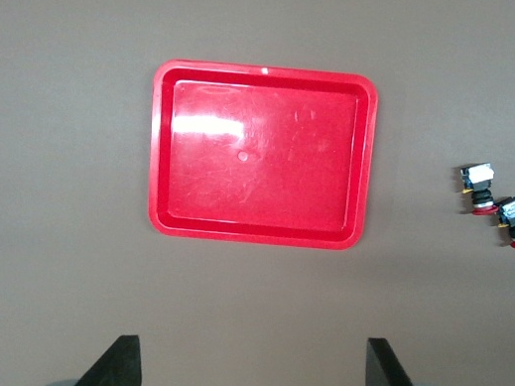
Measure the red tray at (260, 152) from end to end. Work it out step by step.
Physical size ≈ 33.4 cm
Edges: (151, 145), (371, 164)
Size in the image = √((371 - 151)² + (164 - 145)²) = 221 px
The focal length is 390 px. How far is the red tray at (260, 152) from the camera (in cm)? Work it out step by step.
Distance = focal length · physical size / size in the image = 390 · 33.4 / 221 = 58.9 cm
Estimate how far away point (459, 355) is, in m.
0.658
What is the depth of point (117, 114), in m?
0.596
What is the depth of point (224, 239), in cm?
59.9
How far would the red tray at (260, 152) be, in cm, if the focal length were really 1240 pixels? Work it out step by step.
Distance = focal length · physical size / size in the image = 1240 · 33.4 / 221 = 187.4 cm
